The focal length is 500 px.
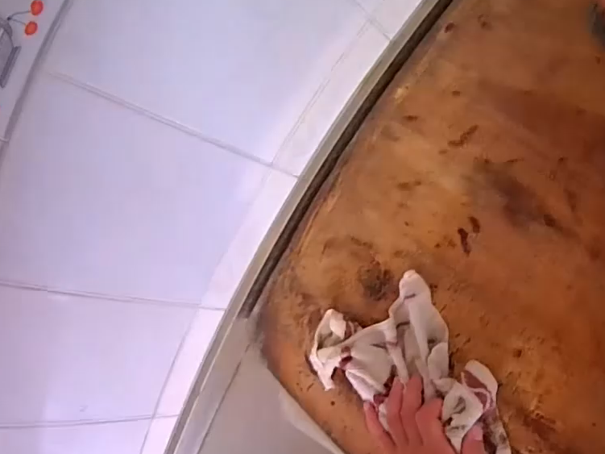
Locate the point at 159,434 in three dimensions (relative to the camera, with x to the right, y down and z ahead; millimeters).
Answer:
(-244, 298, 695)

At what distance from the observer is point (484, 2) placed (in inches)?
20.08

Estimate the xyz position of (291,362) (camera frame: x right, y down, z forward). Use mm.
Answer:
(-19, 161, 593)

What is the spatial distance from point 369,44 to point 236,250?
0.292m

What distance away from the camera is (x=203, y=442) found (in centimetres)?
72.5

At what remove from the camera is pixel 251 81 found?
503mm

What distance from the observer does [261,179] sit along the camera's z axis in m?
0.579

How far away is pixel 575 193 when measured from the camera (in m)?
0.407

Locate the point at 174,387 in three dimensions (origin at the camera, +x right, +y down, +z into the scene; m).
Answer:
(-0.197, 0.216, 0.670)

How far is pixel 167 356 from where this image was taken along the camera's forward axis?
649mm

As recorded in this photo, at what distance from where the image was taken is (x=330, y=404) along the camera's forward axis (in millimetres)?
545

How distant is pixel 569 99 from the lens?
42.6 centimetres

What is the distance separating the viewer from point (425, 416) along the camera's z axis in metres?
0.431

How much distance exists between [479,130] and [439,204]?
0.290 feet
